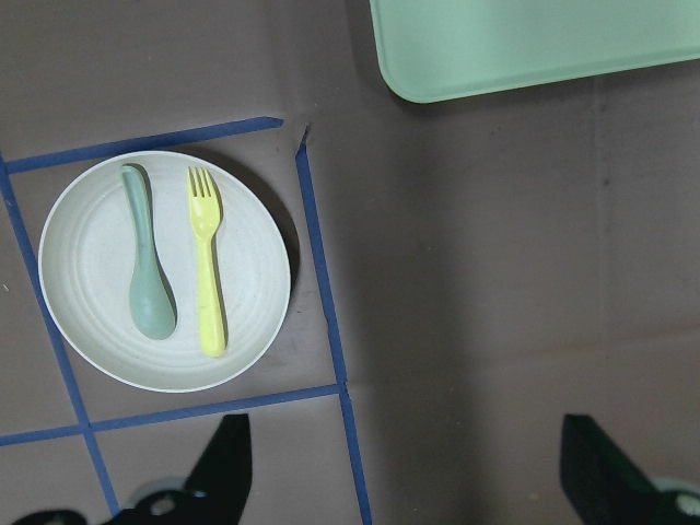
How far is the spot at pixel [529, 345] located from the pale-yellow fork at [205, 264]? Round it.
29 cm or so.
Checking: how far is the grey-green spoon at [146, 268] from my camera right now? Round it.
43 cm or so.
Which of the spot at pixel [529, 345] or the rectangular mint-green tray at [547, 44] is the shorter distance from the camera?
The rectangular mint-green tray at [547, 44], I think.
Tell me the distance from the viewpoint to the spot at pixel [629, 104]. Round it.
Its depth is about 41 cm.
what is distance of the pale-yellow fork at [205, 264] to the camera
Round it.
Maybe 42 cm.
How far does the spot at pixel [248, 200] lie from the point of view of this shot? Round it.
Looks like 41 cm.
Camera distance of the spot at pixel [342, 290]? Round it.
I'd estimate 45 cm.
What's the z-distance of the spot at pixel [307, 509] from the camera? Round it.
Its depth is about 50 cm.
